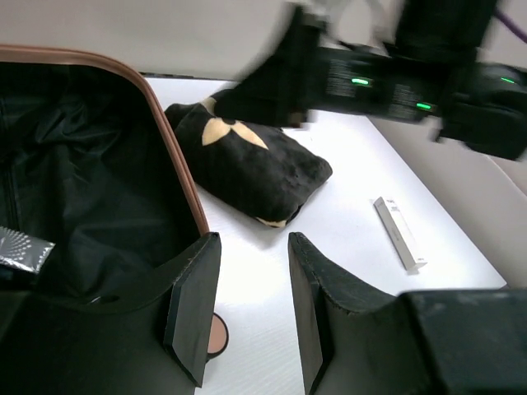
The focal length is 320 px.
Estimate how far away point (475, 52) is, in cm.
23.1
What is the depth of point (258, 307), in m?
0.462
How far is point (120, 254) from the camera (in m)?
0.409
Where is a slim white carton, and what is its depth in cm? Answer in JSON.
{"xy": [399, 233], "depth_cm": 64.3}
